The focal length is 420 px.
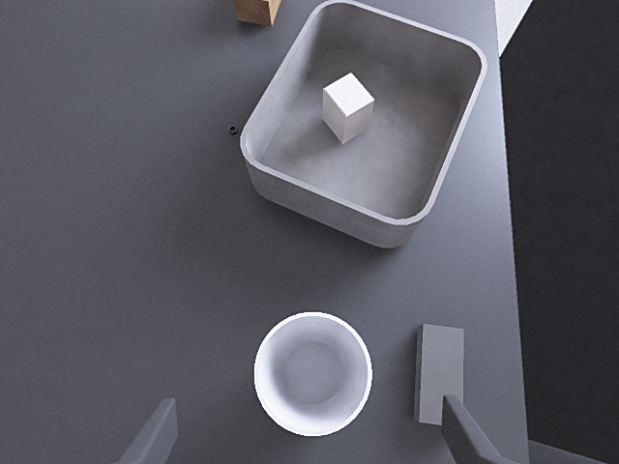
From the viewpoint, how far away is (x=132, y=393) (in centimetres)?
41.8

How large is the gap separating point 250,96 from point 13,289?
0.344m

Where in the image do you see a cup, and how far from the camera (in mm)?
(312, 373), 418 mm

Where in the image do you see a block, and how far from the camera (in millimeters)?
(437, 370), 399 millimeters

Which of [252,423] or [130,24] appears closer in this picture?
[252,423]

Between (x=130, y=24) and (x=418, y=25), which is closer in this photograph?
(x=418, y=25)

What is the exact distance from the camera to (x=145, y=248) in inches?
18.34

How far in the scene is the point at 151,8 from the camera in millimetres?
575

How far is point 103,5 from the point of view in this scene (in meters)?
0.578

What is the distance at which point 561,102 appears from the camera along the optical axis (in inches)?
40.14

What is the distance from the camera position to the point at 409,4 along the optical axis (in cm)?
57.1

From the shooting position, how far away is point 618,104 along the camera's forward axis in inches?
32.03

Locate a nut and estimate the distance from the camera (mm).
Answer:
(232, 128), 511 mm

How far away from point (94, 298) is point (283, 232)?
0.213 meters

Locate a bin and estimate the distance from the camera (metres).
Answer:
(396, 137), 0.502 metres

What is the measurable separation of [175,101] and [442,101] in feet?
1.081

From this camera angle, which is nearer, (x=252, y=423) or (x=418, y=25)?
(x=252, y=423)

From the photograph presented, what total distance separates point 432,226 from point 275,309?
0.195 metres

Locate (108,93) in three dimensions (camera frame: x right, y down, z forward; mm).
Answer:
(-252, -174, 532)

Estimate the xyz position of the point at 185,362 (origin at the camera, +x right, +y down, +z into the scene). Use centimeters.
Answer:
(-12.5, 13.2, 42.7)

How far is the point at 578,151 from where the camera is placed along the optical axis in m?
0.933
